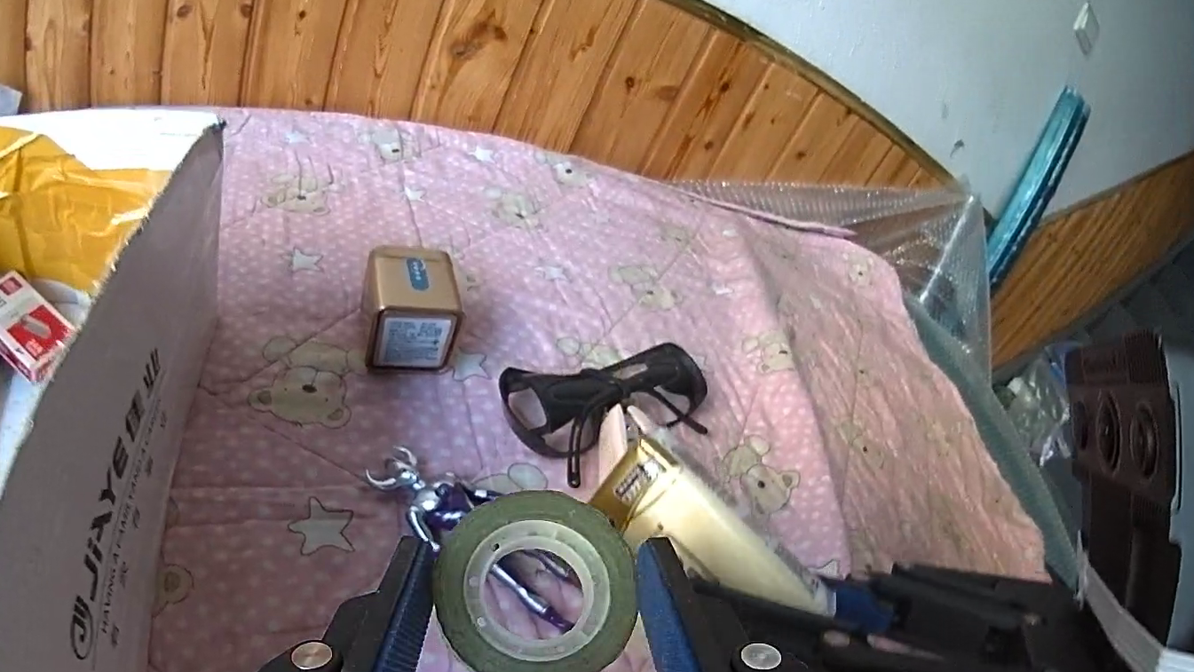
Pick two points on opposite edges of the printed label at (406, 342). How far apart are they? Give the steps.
Real size ≈ 3.5 cm
Endpoints: (380, 342), (447, 342)
Apparent size = 447 - 380 = 67 px
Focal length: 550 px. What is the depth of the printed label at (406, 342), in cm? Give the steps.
Distance = focal length × real size / apparent size = 550 × 3.5 / 67 = 28.7 cm
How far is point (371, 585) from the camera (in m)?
0.211
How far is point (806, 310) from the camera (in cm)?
54.0
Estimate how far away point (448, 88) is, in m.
0.486
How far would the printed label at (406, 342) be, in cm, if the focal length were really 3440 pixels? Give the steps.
Distance = focal length × real size / apparent size = 3440 × 3.5 / 67 = 179.7 cm
